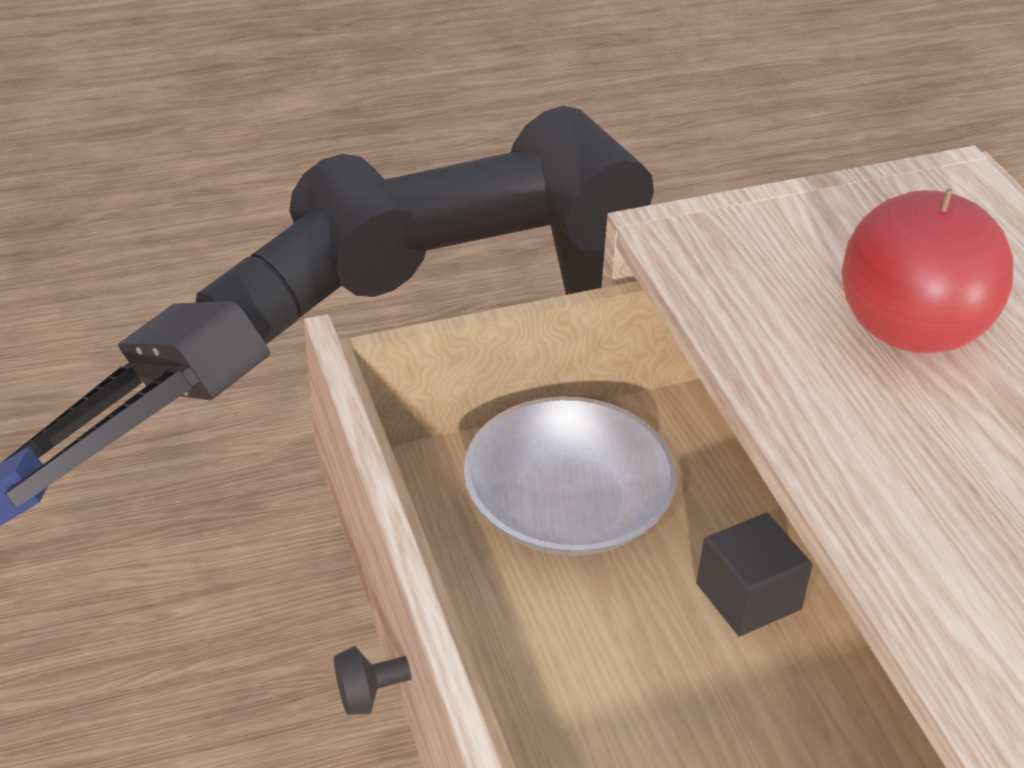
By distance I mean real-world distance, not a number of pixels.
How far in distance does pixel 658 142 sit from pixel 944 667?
4.127 feet

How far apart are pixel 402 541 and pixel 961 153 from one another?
1.265ft

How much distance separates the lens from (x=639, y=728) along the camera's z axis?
0.628m

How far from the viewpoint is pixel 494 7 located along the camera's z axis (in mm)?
1958

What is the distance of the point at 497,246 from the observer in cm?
157.4

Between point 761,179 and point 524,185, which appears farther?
point 761,179

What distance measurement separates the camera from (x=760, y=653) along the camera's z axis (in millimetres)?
658

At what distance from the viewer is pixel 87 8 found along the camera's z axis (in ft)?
6.332

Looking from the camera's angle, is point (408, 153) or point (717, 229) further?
point (408, 153)

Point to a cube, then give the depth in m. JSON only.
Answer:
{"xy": [753, 573], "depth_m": 0.647}

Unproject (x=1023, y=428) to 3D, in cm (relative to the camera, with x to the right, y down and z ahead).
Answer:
(21.7, 1.9, 62.5)

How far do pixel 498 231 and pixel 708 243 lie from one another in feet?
0.782

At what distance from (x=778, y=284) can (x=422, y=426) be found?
19.2 centimetres

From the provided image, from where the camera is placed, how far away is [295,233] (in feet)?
2.994

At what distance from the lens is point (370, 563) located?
0.640 meters

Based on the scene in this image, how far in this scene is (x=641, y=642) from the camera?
0.661 meters

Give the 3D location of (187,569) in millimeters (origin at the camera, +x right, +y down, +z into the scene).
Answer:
(-272, 156, 1237)

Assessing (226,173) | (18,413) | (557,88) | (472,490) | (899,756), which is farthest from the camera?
(557,88)
